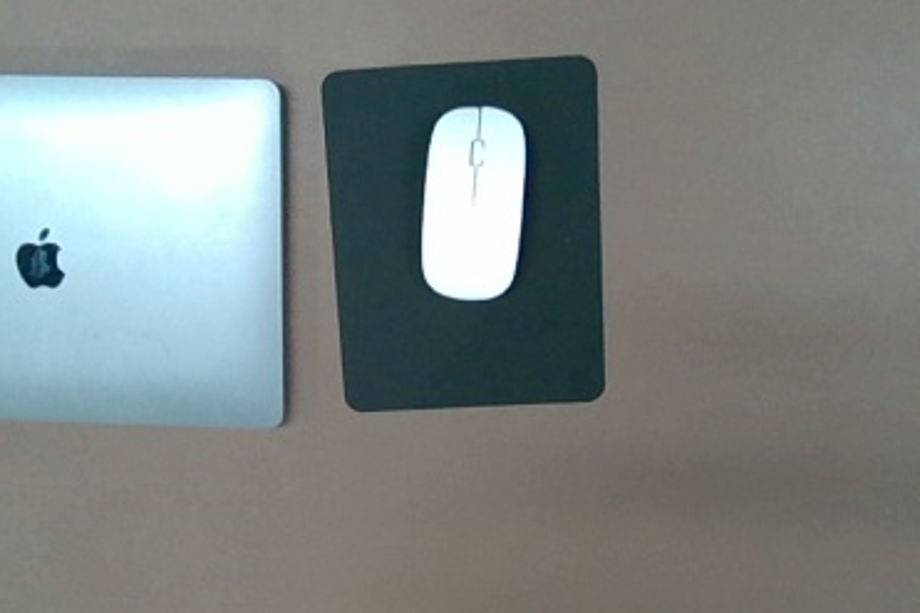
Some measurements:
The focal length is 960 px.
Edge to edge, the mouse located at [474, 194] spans 2 inches.
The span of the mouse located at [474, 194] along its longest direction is 4 inches.
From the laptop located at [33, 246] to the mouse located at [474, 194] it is 11 inches.
